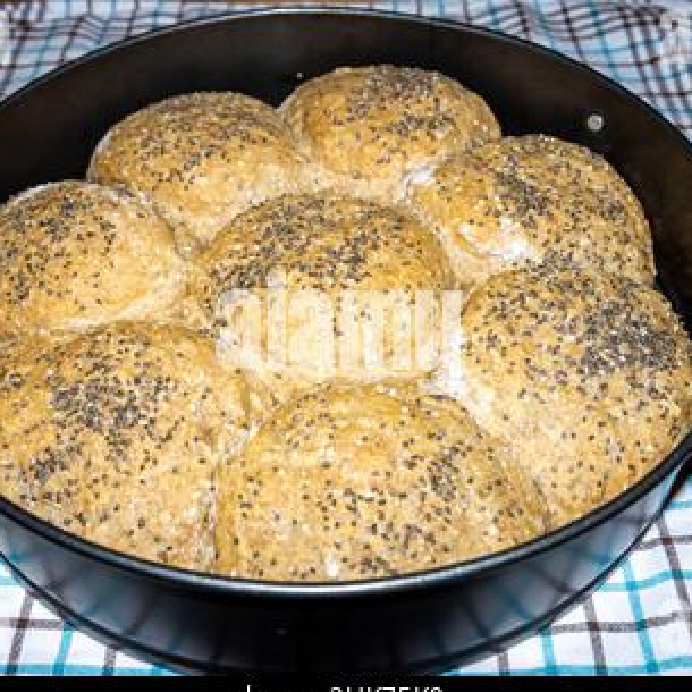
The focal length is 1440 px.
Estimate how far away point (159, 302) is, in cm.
43.9
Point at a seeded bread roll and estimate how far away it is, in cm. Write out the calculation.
Location: (368, 488)
Edges: (221, 500), (525, 479)
Size in pixels = √((525 - 221)² + (500 - 479)²) = 305 px
True size ≈ 8.2 cm
Depth = focal length · true size / size in pixels = 1440 · 8.2 / 305 = 38.7 cm
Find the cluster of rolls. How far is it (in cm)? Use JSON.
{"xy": [321, 427], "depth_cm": 39.7}
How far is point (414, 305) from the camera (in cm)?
42.0
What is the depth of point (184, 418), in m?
0.403
